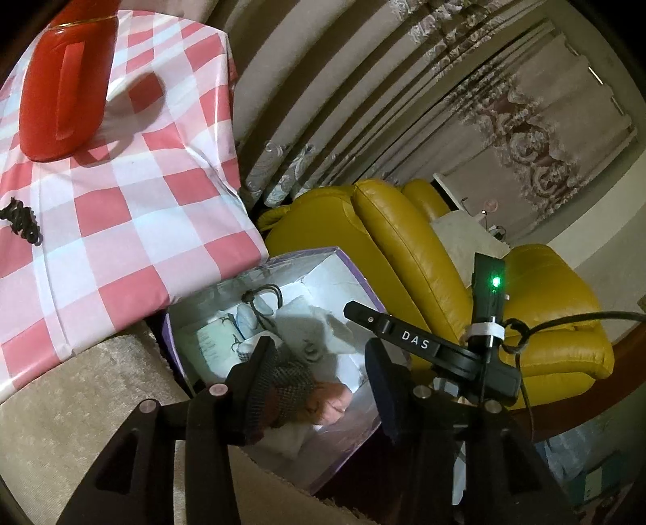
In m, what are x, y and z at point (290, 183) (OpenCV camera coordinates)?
(-0.127, -0.435, 1.074)

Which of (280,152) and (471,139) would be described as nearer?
(280,152)

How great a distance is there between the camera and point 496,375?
0.443 ft

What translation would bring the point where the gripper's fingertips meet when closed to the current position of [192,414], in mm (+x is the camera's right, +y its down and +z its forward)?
(-39, 7, -69)

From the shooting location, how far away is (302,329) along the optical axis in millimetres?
359

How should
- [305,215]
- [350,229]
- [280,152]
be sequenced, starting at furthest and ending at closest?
[280,152]
[305,215]
[350,229]

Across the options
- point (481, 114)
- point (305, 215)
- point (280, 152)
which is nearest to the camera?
point (305, 215)

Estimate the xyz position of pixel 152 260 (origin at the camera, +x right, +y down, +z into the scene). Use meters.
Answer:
(-0.146, -0.016, 0.183)

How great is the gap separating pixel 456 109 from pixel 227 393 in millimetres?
1742

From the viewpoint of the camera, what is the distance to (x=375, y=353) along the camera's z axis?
0.10 metres

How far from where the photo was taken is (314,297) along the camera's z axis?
488 mm

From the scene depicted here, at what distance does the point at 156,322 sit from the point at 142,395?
0.10 m

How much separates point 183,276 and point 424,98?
151.6cm

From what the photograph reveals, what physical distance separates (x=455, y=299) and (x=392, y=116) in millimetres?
964

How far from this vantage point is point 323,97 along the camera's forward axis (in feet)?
2.16

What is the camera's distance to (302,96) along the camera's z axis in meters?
0.65

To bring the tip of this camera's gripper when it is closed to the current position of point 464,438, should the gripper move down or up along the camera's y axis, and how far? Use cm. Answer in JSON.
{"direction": "down", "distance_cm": 1.8}

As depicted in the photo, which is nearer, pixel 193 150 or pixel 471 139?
pixel 193 150

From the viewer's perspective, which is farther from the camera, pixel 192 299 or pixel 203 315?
pixel 203 315

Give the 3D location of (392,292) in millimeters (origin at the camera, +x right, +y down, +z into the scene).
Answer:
(185, 35, 602)

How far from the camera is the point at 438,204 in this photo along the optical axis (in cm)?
112.1

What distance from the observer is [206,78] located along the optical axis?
9.14 inches

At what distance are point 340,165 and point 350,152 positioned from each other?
9.3 centimetres

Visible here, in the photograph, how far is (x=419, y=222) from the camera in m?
0.58

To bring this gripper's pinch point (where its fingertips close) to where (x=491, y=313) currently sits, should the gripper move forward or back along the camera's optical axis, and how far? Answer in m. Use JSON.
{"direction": "forward", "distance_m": 0.021}

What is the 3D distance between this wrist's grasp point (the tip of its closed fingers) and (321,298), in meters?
0.35

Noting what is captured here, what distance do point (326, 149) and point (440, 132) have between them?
84.8cm
